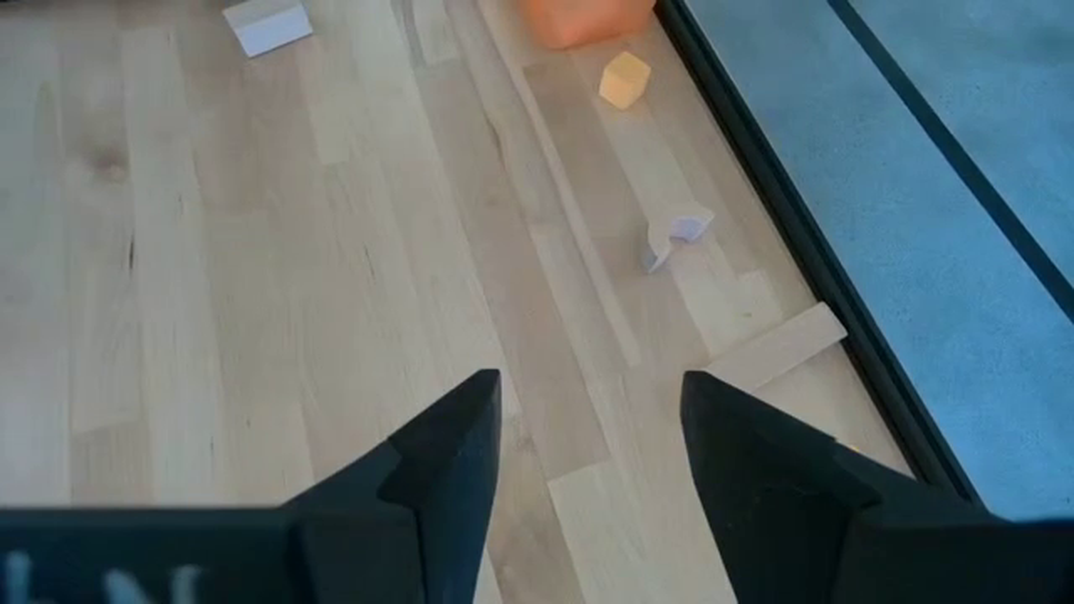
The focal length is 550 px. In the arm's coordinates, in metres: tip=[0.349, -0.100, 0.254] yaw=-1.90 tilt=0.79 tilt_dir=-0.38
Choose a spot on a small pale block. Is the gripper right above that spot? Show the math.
Small pale block: at (675, 234)
Going straight down, the gripper lands at: (528, 502)
Gap right in the image ≈ 0.112 m
Gap up in the image ≈ 0.195 m
Image right, in the arm's axes = (cos(yaw), sin(yaw)) = (cos(-1.90), sin(-1.90)) = (-0.323, -0.946)
Image up, in the arm's axes = (-sin(yaw), cos(yaw)) = (0.946, -0.323)
Move = gap right × image right + gap up × image up = 0.112 × (-0.323, -0.946) + 0.195 × (0.946, -0.323) = (0.148, -0.169) m
Target = tip + move = (0.349, -0.100) + (0.148, -0.169) = (0.497, -0.269) m
Distance to move = √(0.148² + (-0.169)²) = 0.225 m
Lined up (within 0.02 m)? 0.225 ≥ 0.02, so no
